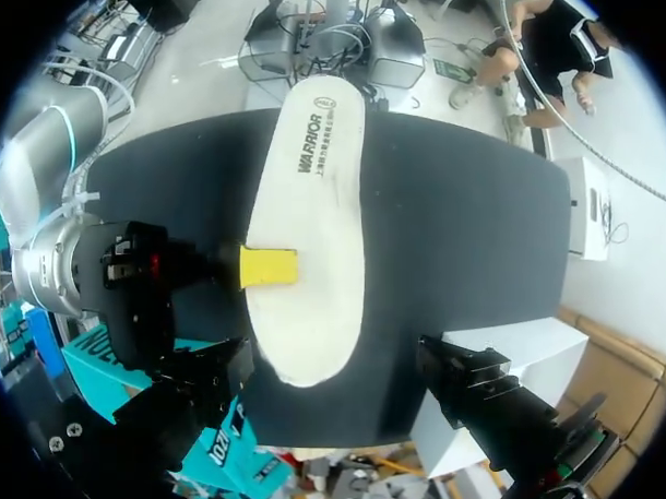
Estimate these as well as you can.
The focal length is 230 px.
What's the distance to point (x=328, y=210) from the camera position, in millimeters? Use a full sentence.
The depth of point (x=328, y=210) is 158 mm.
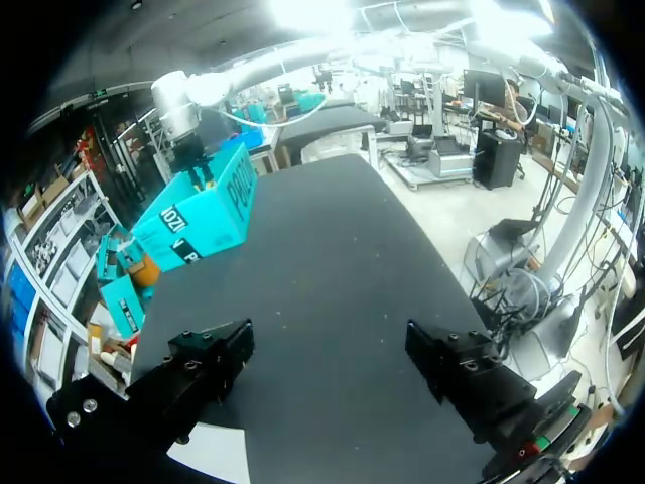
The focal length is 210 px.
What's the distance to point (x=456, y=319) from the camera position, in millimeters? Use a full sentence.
The depth of point (x=456, y=319) is 258 mm.
